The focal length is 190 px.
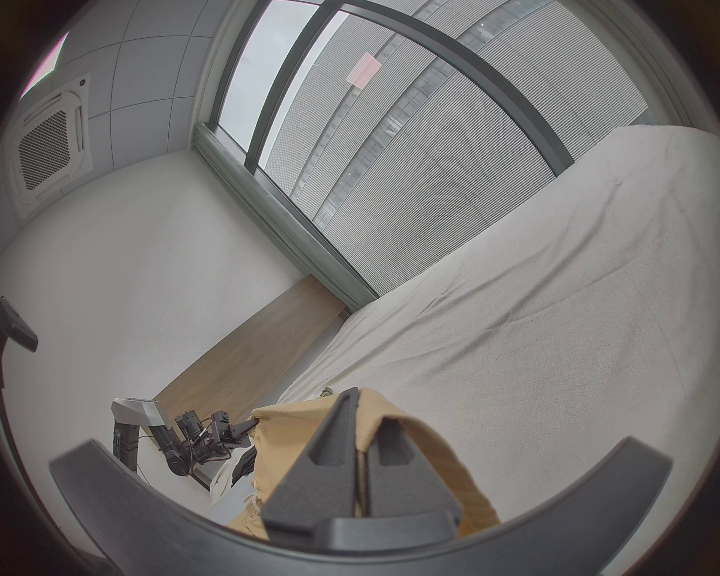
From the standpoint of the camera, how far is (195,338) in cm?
88.8

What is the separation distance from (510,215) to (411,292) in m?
0.55

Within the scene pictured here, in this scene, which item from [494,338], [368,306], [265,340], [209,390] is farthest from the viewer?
[368,306]

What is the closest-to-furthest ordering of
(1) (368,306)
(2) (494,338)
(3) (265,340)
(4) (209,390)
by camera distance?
(2) (494,338)
(4) (209,390)
(3) (265,340)
(1) (368,306)

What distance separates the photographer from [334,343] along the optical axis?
115.5 cm

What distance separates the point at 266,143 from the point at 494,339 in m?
1.88

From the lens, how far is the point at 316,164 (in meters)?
1.18

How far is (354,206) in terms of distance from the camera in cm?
121.7

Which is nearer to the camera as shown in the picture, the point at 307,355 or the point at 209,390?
the point at 209,390

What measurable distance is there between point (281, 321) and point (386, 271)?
2.552 ft

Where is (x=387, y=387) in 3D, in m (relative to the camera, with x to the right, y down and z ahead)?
(0.065, 0.229, 0.418)

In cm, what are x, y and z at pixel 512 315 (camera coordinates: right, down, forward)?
(27.2, 4.9, 28.9)

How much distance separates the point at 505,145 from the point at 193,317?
1.90 m

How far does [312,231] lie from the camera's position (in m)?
1.43

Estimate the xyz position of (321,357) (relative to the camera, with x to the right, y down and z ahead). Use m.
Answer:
(-0.220, 0.400, 1.088)

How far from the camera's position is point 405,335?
56.2 cm

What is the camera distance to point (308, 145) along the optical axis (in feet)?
3.67

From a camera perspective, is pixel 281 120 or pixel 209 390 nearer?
pixel 209 390

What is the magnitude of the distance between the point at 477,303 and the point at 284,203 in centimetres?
150.4

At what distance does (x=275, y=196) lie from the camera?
139.7 cm

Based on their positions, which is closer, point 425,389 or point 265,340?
point 425,389

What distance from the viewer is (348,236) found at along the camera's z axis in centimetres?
136.2

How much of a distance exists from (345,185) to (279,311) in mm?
931
